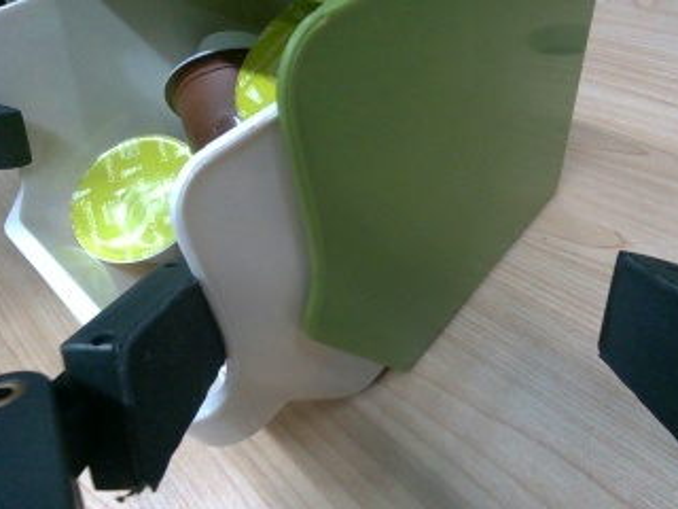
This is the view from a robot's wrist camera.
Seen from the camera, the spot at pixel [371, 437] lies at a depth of 0.154 m.
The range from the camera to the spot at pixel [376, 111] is 0.093 m.
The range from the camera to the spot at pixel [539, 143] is 0.168 m.
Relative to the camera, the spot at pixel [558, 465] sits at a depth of 0.137 m.
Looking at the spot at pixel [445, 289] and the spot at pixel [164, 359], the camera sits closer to the spot at pixel [164, 359].
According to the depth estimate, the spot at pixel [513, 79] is 0.132 m from the camera.
